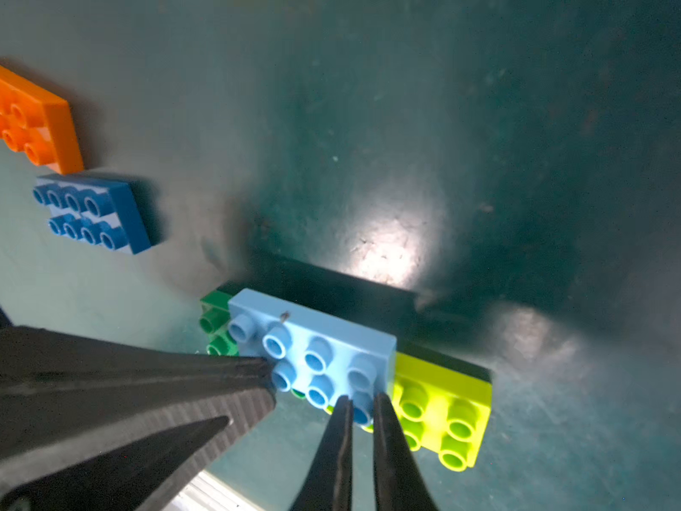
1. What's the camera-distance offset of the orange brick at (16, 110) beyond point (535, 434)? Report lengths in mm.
36 mm
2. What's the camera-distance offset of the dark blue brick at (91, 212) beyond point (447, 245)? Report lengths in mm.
48 mm
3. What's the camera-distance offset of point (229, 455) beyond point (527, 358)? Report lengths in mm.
140 mm
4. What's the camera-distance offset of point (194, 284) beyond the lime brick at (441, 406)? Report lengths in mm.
63 mm
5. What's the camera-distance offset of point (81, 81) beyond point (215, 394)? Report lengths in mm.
44 mm
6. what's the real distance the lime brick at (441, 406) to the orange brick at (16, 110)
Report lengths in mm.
218 mm
